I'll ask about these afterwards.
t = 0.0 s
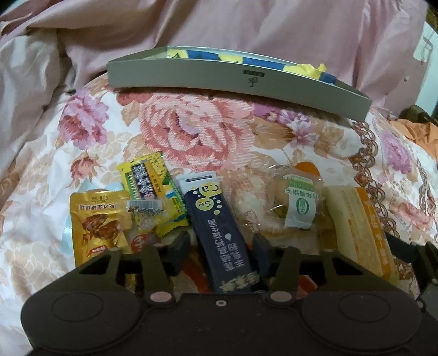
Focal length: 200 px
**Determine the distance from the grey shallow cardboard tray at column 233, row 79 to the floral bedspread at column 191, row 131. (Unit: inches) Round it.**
3

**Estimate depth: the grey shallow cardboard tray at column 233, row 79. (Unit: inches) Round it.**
8

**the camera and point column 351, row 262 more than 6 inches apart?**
No

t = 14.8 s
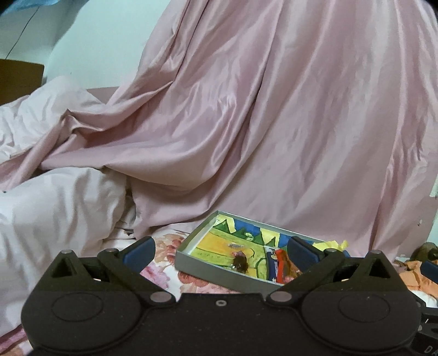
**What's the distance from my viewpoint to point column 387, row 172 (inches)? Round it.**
22

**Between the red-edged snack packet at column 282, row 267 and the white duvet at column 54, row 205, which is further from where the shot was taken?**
red-edged snack packet

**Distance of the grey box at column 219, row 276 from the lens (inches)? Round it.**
11

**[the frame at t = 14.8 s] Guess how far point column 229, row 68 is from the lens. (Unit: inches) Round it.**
19

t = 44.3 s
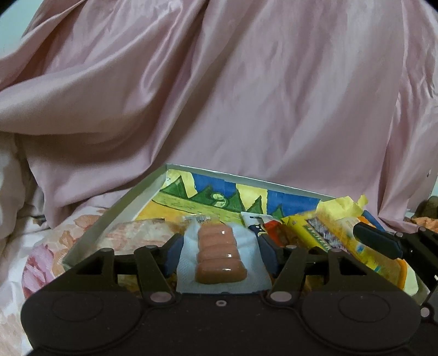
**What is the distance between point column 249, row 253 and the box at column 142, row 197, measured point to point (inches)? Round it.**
7

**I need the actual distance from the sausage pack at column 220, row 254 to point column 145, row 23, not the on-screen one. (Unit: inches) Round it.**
13

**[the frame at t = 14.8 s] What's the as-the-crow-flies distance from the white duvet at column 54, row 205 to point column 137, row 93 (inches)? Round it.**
12

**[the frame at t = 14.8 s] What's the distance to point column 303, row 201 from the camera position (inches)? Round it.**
22

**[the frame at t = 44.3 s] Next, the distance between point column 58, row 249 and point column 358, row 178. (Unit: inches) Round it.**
24

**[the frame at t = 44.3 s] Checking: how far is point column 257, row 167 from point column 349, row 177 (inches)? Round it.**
10

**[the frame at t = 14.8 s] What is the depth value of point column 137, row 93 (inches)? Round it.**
16

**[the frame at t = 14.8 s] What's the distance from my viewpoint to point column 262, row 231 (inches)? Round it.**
20

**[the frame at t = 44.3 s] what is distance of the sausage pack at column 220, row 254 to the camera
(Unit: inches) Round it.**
5

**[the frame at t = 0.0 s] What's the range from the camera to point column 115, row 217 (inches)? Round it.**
6

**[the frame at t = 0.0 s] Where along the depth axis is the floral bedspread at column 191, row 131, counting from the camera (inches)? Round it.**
10

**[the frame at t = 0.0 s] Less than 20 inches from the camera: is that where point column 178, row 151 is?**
Yes

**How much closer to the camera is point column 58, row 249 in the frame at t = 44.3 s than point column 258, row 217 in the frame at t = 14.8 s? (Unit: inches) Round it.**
17

